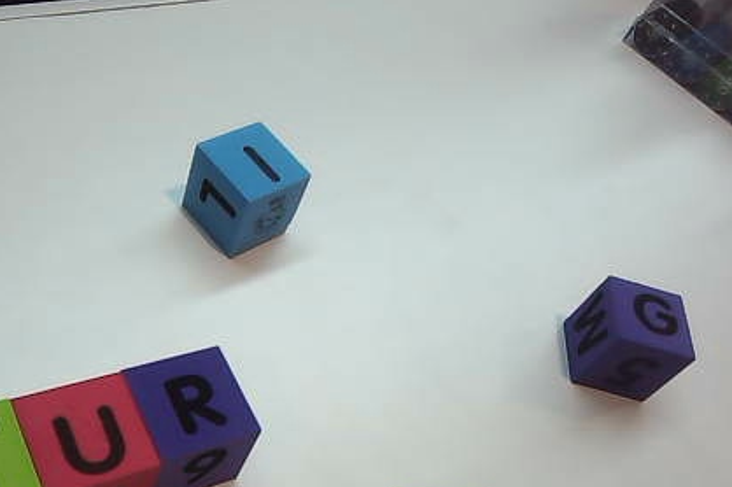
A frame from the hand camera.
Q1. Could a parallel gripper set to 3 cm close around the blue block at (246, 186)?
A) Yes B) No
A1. B

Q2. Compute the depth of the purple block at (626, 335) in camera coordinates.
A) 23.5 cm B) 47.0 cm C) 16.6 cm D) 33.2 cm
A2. B

